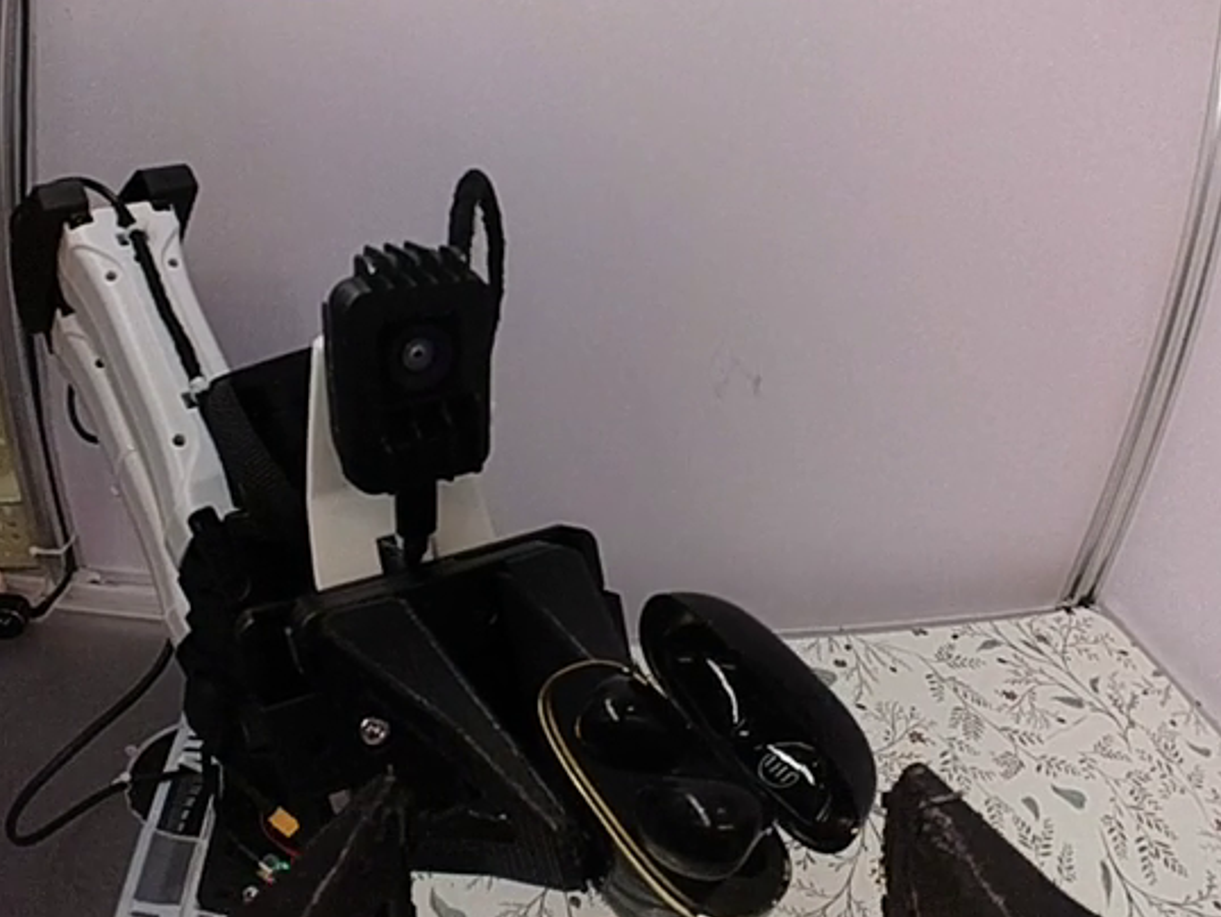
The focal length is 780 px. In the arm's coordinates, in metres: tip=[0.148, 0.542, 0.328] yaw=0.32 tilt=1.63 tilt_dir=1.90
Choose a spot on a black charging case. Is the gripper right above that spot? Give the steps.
Black charging case: at (743, 747)
Going straight down, the gripper lands at: (641, 847)
Offset right in the image: about 0.016 m
Offset up in the image: about 0.020 m
Image right, in the arm's axes = (cos(yaw), sin(yaw)) = (cos(0.32), sin(0.32)) = (0.949, 0.315)
Image up, in the arm's axes = (-sin(yaw), cos(yaw)) = (-0.315, 0.949)
Move = offset right * image right + offset up * image up = 0.016 * (0.949, 0.315) + 0.020 * (-0.315, 0.949) = (0.009, 0.024) m
Target = tip + move = (0.148, 0.542) + (0.009, 0.024) = (0.157, 0.566) m
Distance to move = sqrt(0.009^2 + 0.024^2) = 0.026 m
Lined up (within 0.02 m)? 0.026 >= 0.02, so no
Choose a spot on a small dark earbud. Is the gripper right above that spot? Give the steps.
Small dark earbud: at (697, 827)
Going straight down, the gripper lands at: (641, 847)
Offset right in the image: about 0.007 m
Offset up in the image: about 0.000 m
Image right, in the arm's axes = (cos(yaw), sin(yaw)) = (cos(0.32), sin(0.32)) = (0.949, 0.315)
Image up, in the arm's axes = (-sin(yaw), cos(yaw)) = (-0.315, 0.949)
Move = offset right * image right + offset up * image up = 0.007 * (0.949, 0.315) + 0.000 * (-0.315, 0.949) = (0.007, 0.002) m
Target = tip + move = (0.148, 0.542) + (0.007, 0.002) = (0.155, 0.544) m
Distance to move = sqrt(0.007^2 + 0.002^2) = 0.007 m
Lined up (within 0.02 m)? 0.007 < 0.02, so yes
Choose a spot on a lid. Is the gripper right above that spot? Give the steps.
Lid: at (738, 682)
Going straight down, the gripper lands at: (641, 847)
Offset right in the image: about 0.015 m
Offset up in the image: about 0.028 m
Image right, in the arm's axes = (cos(yaw), sin(yaw)) = (cos(0.32), sin(0.32)) = (0.949, 0.315)
Image up, in the arm's axes = (-sin(yaw), cos(yaw)) = (-0.315, 0.949)
Move = offset right * image right + offset up * image up = 0.015 * (0.949, 0.315) + 0.028 * (-0.315, 0.949) = (0.005, 0.031) m
Target = tip + move = (0.148, 0.542) + (0.005, 0.031) = (0.153, 0.573) m
Distance to move = sqrt(0.005^2 + 0.031^2) = 0.031 m
Lined up (within 0.02 m)? 0.031 >= 0.02, so no
